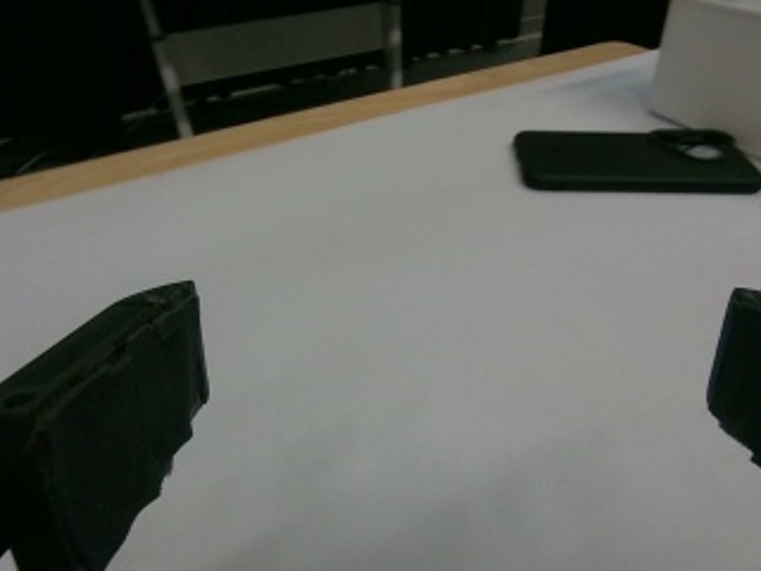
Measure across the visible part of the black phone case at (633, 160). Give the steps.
Real size: about 16.0 cm
Edges: (519, 160), (747, 160)
Size in pixels = 747 - 519 = 228 px
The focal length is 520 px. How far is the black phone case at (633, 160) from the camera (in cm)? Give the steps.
Distance from the camera = focal length * real size / size in pixels = 520 * 16.0 / 228 = 36.5 cm
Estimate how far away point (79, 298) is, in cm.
27.0
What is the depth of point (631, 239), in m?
0.310
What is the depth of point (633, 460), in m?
0.199
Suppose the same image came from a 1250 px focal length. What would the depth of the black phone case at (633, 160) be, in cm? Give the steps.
Distance from the camera = focal length * real size / size in pixels = 1250 * 16.0 / 228 = 87.7 cm
